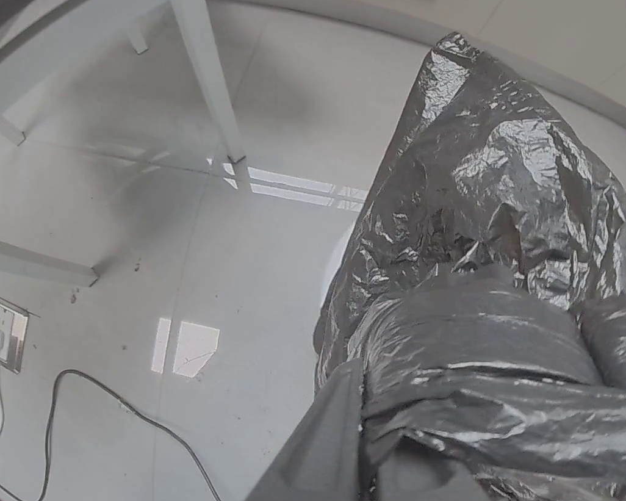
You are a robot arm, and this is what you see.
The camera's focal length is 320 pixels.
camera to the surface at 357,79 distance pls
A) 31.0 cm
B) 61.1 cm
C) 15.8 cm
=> B)
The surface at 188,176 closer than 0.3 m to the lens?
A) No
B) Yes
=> A)
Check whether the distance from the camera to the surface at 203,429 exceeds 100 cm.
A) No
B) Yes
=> A)
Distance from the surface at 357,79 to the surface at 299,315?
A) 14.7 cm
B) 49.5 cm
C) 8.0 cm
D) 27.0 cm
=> B)
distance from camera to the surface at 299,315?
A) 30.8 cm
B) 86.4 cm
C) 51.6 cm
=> C)
